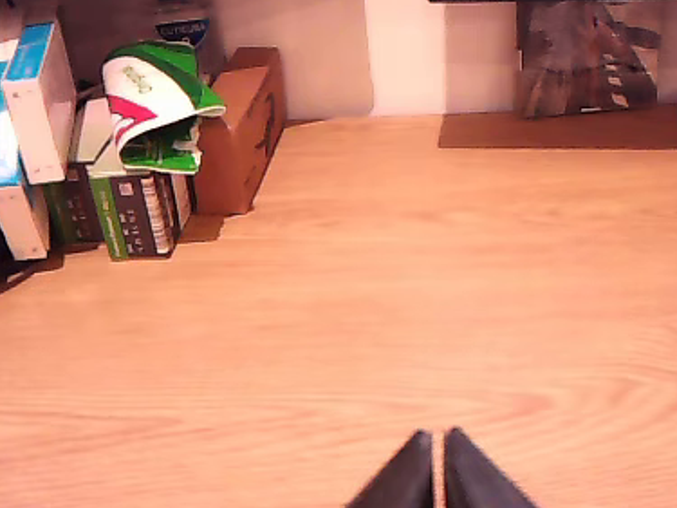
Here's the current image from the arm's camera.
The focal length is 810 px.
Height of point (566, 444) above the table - 0 millimeters
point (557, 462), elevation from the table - 0 millimeters
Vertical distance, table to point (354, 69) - 33 millimeters
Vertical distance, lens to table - 220 millimeters
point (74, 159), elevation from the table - 51 millimeters
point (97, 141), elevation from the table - 55 millimeters
